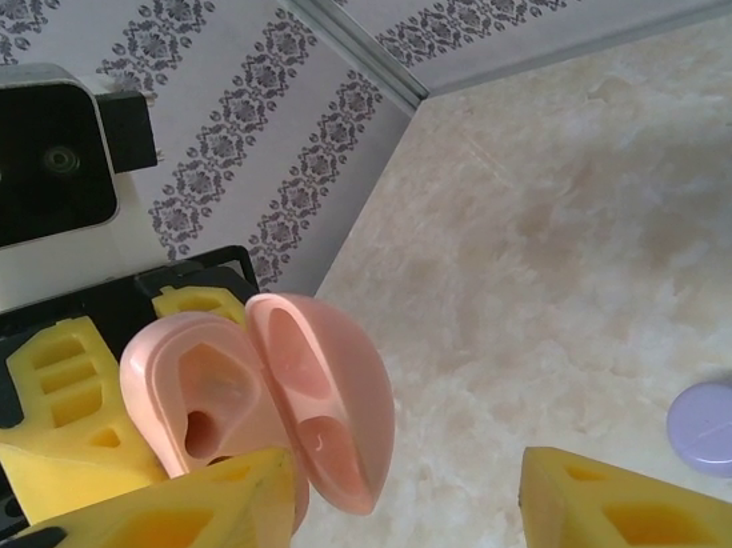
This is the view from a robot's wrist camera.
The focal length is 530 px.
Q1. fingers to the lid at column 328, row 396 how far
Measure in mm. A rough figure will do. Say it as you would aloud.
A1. twenty-one millimetres

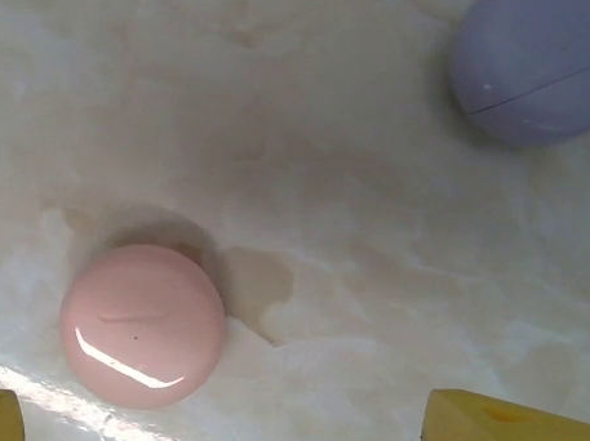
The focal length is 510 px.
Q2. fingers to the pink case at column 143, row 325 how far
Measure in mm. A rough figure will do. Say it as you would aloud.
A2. fifty-nine millimetres

